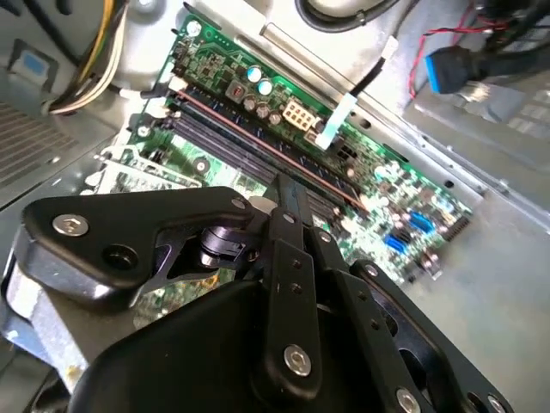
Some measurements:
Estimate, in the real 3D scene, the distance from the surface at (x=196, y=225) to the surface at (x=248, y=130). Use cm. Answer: Looks like 11.4 centimetres.
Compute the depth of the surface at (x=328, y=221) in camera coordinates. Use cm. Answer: Roughly 25.3 centimetres.
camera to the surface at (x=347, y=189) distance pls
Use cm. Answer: About 22.9 centimetres from the camera.
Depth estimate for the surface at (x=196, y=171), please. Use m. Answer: 0.241 metres, roughly.
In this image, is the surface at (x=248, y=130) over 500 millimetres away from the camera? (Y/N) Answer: N
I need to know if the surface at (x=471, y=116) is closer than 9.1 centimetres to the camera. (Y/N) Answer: N
